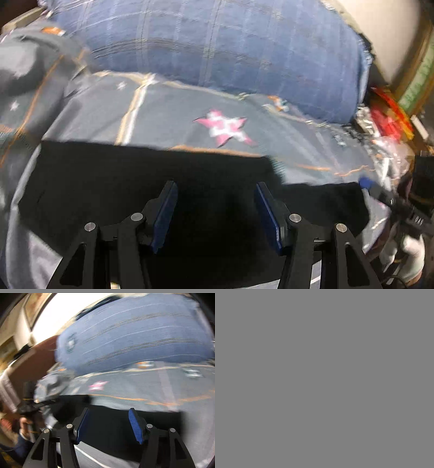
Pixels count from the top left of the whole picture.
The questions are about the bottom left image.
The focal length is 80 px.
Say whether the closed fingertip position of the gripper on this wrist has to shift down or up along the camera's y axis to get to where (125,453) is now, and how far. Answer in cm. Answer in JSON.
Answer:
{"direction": "down", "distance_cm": 10.3}

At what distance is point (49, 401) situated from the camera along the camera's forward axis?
220 millimetres

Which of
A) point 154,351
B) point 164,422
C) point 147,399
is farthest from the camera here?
point 154,351

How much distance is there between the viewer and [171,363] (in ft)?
1.02

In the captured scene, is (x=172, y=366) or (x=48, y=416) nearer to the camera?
(x=172, y=366)

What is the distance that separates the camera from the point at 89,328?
1.422 feet

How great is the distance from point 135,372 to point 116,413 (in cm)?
22.1

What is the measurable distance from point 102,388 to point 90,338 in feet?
1.15

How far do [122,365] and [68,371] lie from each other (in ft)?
1.43

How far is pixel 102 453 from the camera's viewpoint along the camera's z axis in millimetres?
151

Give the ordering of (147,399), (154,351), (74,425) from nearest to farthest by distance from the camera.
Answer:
(74,425) → (147,399) → (154,351)

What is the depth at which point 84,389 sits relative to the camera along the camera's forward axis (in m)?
0.42

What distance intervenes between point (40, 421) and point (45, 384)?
1.187 ft

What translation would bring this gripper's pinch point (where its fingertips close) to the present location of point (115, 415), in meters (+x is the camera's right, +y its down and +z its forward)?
(0.020, 0.039, 0.095)

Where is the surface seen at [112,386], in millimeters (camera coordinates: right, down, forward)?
(18, -8, 336)

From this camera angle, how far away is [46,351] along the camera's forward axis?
2.096 ft

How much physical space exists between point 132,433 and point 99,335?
51.1 centimetres

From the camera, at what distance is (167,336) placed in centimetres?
27.1

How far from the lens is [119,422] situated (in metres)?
0.20

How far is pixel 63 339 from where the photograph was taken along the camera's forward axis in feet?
1.83

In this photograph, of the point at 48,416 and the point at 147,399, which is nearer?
the point at 147,399

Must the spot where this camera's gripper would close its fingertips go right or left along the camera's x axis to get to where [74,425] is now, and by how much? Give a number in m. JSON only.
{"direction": "left", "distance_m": 0.037}

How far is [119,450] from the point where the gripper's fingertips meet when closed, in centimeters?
10.5

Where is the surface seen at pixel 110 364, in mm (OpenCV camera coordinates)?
(17, -143, 494)

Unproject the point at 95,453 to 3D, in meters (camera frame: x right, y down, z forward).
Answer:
(-0.032, 0.162, 0.158)

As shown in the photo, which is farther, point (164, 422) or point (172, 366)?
point (172, 366)

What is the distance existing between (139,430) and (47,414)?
1.681 ft
